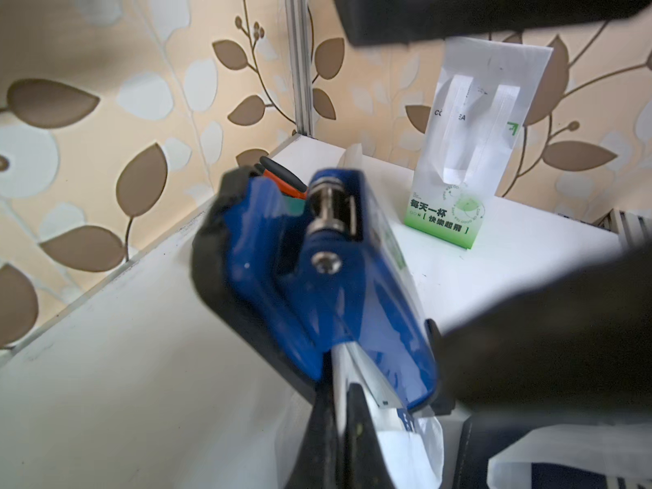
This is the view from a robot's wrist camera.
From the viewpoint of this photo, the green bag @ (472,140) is 362 mm away.
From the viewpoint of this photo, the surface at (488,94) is 339 mm away.
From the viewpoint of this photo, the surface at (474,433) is 252 mm away.
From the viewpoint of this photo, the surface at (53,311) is 404 mm away.
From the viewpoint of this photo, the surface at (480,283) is 407 mm away.
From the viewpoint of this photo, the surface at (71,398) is 324 mm away.
